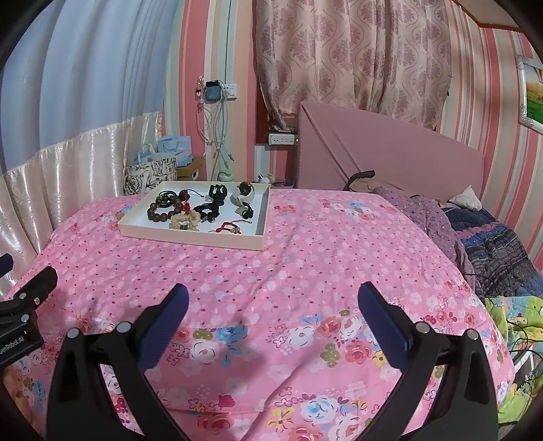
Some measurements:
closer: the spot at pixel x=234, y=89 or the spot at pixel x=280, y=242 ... spot at pixel x=280, y=242
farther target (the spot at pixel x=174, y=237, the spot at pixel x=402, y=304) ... spot at pixel x=174, y=237
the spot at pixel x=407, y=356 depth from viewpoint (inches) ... 2.1
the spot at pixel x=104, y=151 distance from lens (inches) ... 20.5
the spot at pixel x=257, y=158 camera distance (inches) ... 46.7
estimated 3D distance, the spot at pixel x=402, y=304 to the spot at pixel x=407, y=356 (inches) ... 11.0
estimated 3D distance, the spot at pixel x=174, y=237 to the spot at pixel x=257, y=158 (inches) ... 35.9
